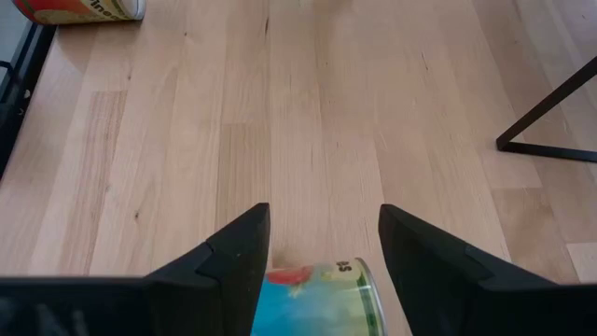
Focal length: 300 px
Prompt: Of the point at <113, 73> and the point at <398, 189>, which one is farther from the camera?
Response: the point at <113, 73>

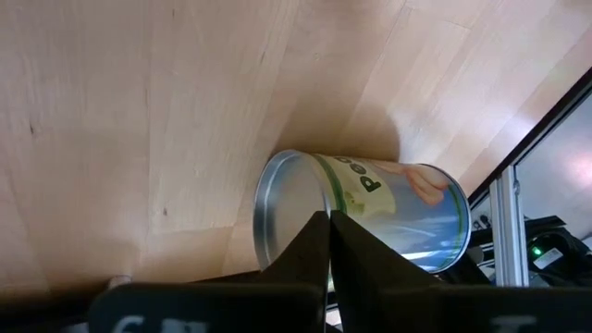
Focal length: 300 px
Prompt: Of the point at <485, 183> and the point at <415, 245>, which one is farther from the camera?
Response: the point at <485, 183>

